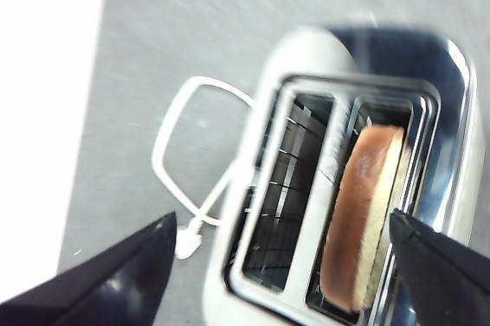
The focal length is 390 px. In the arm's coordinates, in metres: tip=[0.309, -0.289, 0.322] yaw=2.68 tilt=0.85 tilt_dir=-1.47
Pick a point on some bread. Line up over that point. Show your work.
Bread: pixel (364, 213)
Spot straight below the gripper: (451, 258)
Error right in the image ≈ -0.010 m
Error up in the image ≈ 0.018 m
Image right, in the arm's axes = (cos(yaw), sin(yaw)) = (cos(2.68), sin(2.68)) = (-0.895, 0.445)
Image up, in the arm's axes = (-sin(yaw), cos(yaw)) = (-0.445, -0.895)
Move = error right · image right + error up · image up = -0.010 · (-0.895, 0.445) + 0.018 · (-0.445, -0.895) = (0.001, -0.021) m
Target = tip + move = (0.309, -0.289) + (0.001, -0.021) = (0.310, -0.310) m
Length of the move = √(0.001² + (-0.021)²) = 0.021 m
Lined up to begin with (within 0.02 m)? 0.021 ≥ 0.02, so no
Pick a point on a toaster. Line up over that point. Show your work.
Toaster: pixel (261, 169)
Spot straight below the gripper: (451, 258)
Error right in the image ≈ -0.093 m
Error up in the image ≈ 0.060 m
Image right, in the arm's axes = (cos(yaw), sin(yaw)) = (cos(2.68), sin(2.68)) = (-0.895, 0.445)
Image up, in the arm's axes = (-sin(yaw), cos(yaw)) = (-0.445, -0.895)
Move = error right · image right + error up · image up = -0.093 · (-0.895, 0.445) + 0.060 · (-0.445, -0.895) = (0.057, -0.095) m
Target = tip + move = (0.309, -0.289) + (0.057, -0.095) = (0.366, -0.384) m
Length of the move = √(0.057² + (-0.095)²) = 0.111 m
Lined up to begin with (within 0.02 m)? 0.111 ≥ 0.02, so no
